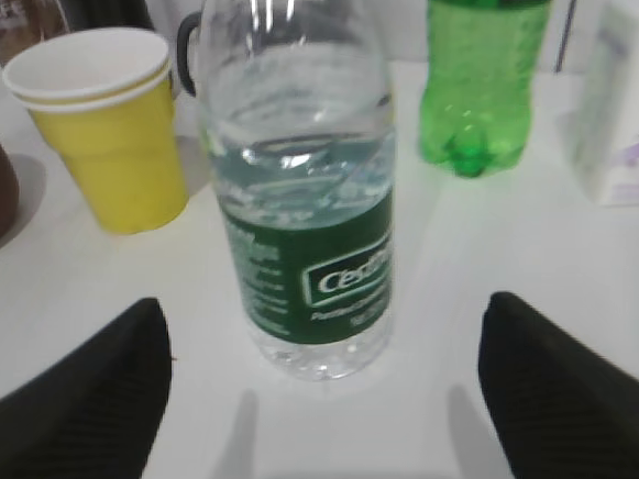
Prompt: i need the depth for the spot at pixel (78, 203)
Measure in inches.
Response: 11.5 inches

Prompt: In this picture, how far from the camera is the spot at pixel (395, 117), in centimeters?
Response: 34.2 centimeters

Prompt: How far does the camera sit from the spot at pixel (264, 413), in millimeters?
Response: 191 millimeters

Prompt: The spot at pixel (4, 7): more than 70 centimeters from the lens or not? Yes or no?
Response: No

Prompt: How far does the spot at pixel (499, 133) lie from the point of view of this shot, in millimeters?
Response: 278 millimeters

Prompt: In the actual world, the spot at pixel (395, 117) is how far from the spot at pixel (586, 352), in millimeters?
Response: 269 millimeters

